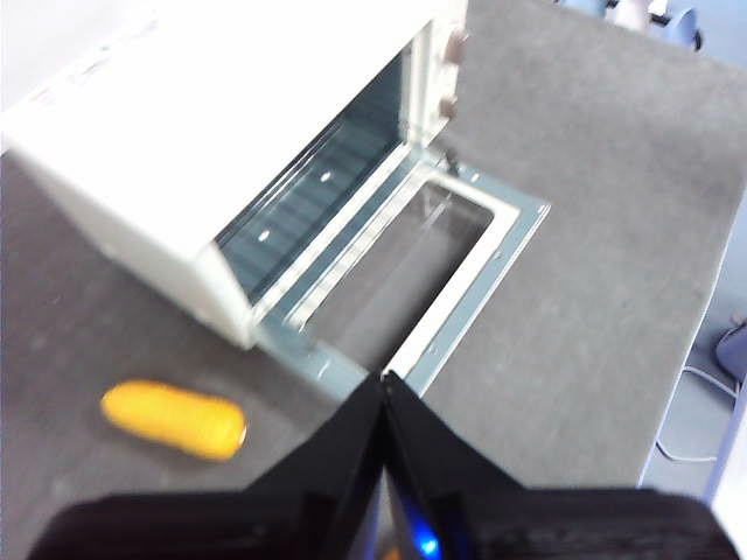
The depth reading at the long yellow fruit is 453mm.
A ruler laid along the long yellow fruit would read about 133mm.
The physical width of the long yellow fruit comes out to 47mm.
